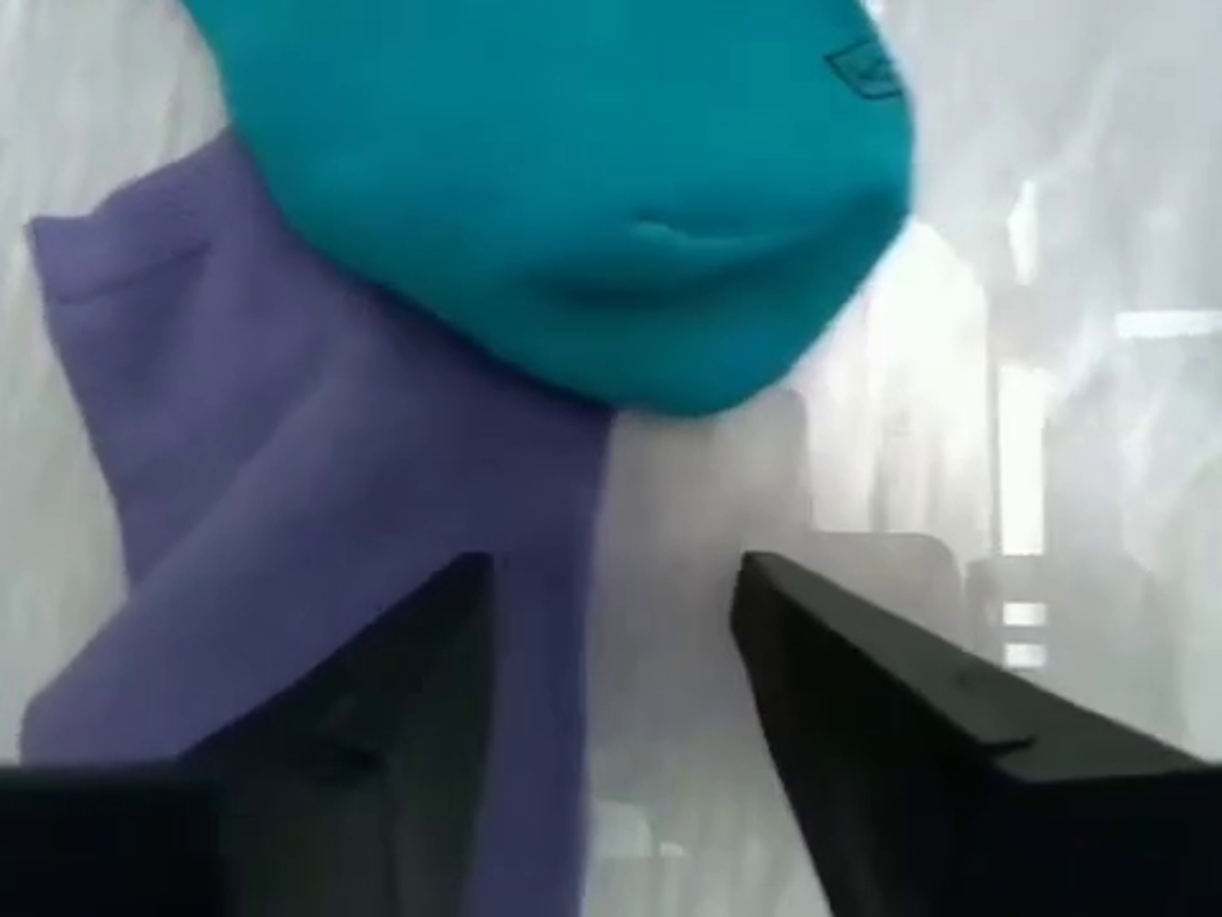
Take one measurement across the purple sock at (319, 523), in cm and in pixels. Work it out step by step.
Physical size ~ 6.7 cm
Edges: (120, 511), (588, 541)
Size in pixels = sqrt((588 - 120)**2 + (541 - 511)**2) = 469 px
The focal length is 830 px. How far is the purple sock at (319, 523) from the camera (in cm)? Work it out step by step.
Distance = focal length * physical size / size in pixels = 830 * 6.7 / 469 = 11.9 cm
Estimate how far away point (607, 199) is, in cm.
9.4
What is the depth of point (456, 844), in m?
0.081
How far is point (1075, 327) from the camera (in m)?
0.104
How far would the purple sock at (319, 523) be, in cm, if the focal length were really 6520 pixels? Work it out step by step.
Distance = focal length * physical size / size in pixels = 6520 * 6.7 / 469 = 93.1 cm
